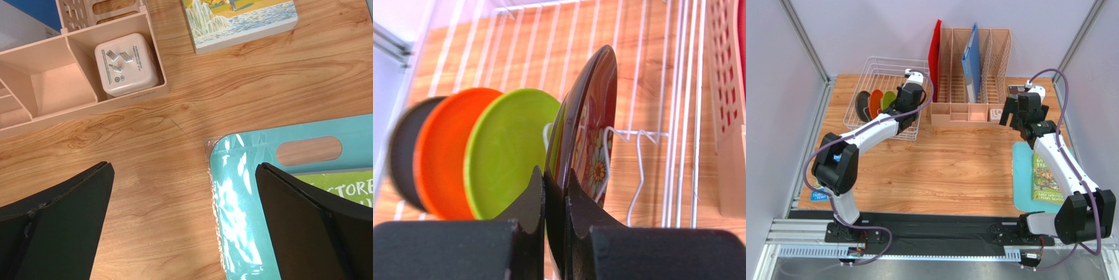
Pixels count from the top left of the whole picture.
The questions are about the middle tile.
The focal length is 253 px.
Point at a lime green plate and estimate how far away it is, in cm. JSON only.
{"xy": [508, 153], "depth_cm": 22.5}
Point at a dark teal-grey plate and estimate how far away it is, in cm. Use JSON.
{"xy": [400, 154], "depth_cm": 24.9}
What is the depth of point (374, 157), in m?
0.491
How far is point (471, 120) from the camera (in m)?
0.246
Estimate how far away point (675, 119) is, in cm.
28.9
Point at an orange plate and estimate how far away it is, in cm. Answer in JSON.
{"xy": [442, 153], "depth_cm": 22.0}
